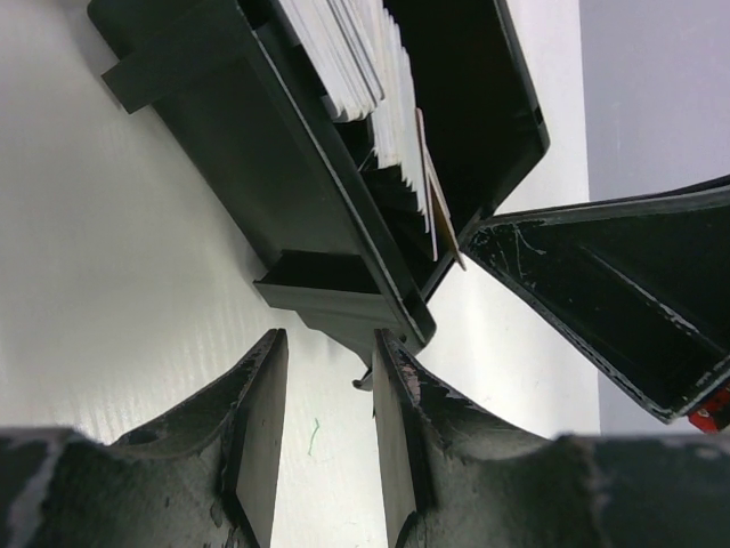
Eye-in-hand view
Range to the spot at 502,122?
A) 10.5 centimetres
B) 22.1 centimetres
B
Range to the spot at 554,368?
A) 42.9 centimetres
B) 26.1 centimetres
A
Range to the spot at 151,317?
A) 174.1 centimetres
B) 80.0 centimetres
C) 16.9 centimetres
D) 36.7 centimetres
C
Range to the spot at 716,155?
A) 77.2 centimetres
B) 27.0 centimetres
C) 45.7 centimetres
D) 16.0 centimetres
C
